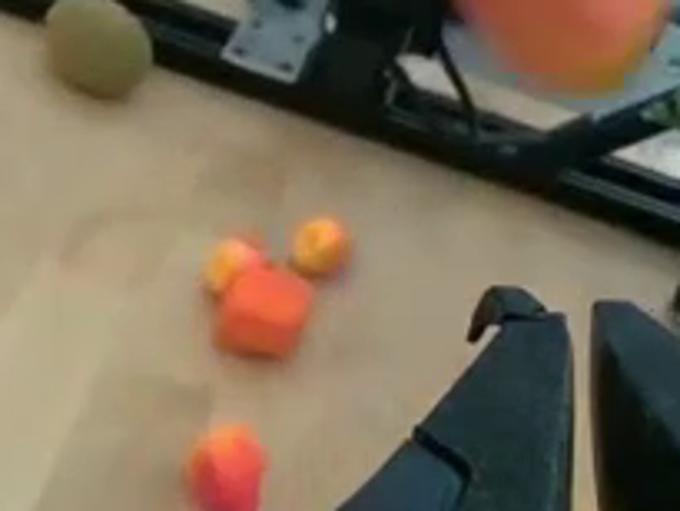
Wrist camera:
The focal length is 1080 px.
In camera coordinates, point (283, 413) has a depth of 479 mm.
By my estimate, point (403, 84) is 738 mm from the camera.
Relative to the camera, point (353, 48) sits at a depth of 712 mm.
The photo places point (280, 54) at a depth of 731 mm.
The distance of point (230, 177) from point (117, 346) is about 166 mm.
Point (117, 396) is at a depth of 459 mm.
